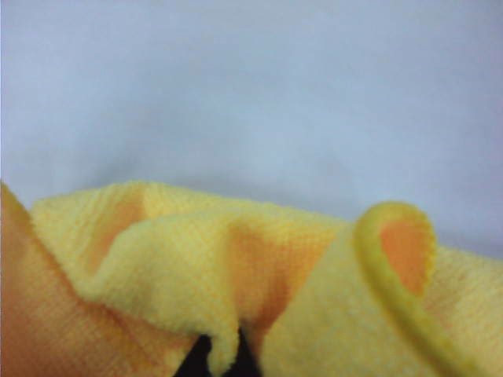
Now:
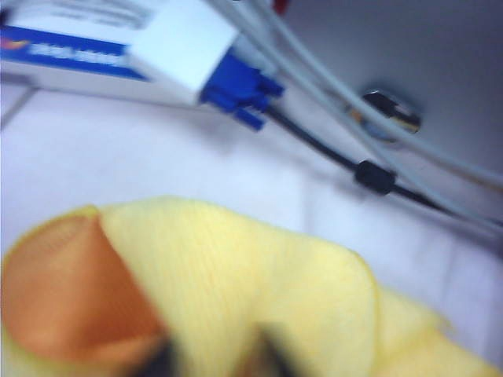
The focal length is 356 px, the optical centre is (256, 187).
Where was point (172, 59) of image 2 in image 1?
out of view
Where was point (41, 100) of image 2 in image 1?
out of view
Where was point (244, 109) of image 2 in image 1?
out of view
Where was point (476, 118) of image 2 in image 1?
out of view
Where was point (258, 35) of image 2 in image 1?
out of view
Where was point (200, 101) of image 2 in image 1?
out of view
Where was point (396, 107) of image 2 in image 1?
out of view
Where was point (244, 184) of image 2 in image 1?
out of view
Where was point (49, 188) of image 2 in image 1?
out of view
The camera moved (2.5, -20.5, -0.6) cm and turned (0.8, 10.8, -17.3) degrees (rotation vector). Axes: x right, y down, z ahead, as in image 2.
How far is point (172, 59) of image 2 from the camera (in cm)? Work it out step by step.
Match in image 1: out of view, so can't triangulate
Depth ≈ 18.0 cm
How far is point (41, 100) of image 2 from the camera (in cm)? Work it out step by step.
Match in image 1: out of view, so can't triangulate
Depth ≈ 19.2 cm
